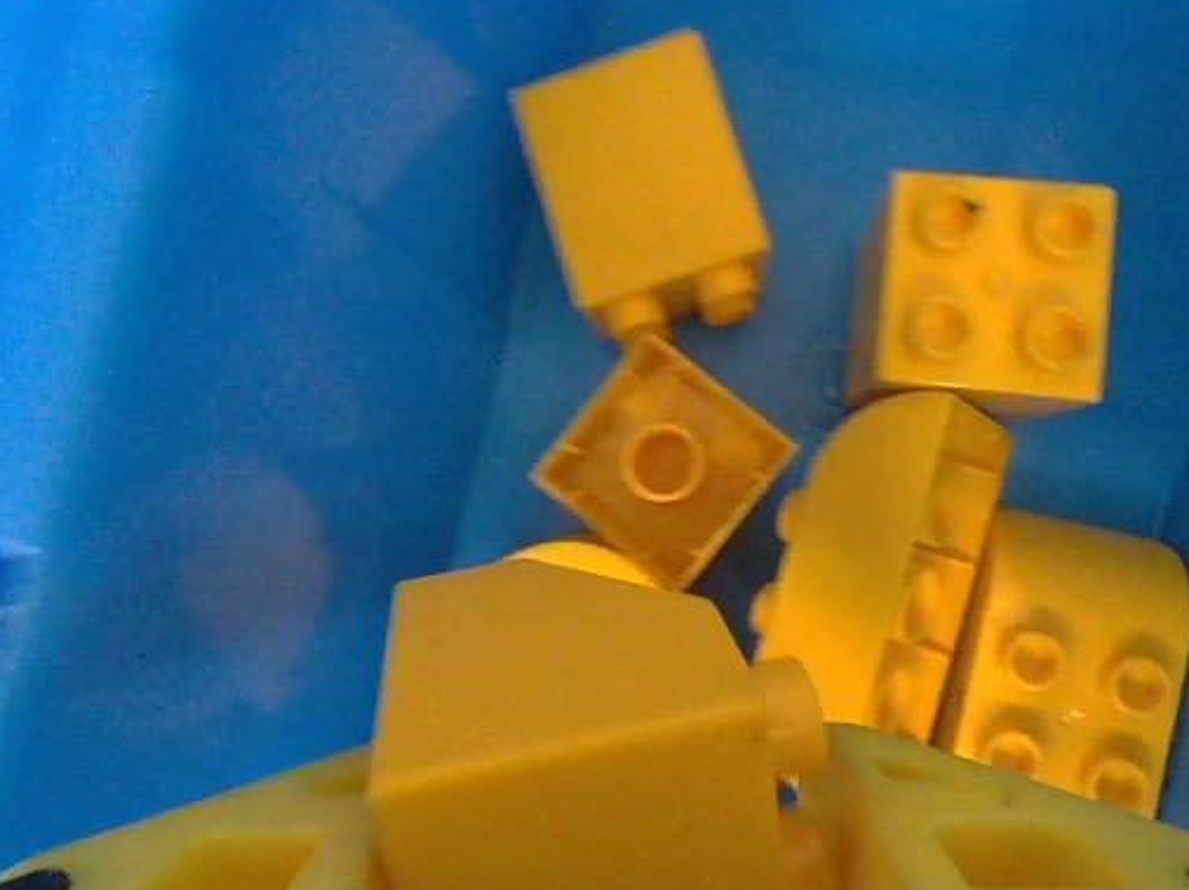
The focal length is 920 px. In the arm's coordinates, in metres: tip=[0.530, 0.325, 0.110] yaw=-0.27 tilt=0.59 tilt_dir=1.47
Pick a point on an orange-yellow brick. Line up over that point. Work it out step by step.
Orange-yellow brick: pixel (572, 766)
Spot straight below the gripper: (629, 773)
Error right in the picture ≈ -0.001 m
Error up in the picture ≈ 0.007 m
Picture right, in the arm's axes = (cos(yaw), sin(yaw)) = (cos(-0.27), sin(-0.27)) = (0.964, -0.267)
Picture up, in the arm's axes = (-sin(yaw), cos(yaw)) = (0.267, 0.964)
Move = error right × picture right + error up × picture up = -0.001 × (0.964, -0.267) + 0.007 × (0.267, 0.964) = (0.001, 0.007) m
New position = tip + move = (0.530, 0.325) + (0.001, 0.007) = (0.531, 0.332) m
Distance to move = √(0.001² + 0.007²) = 0.007 m
Lined up already (within 0.02 m)? 0.007 < 0.02, so yes
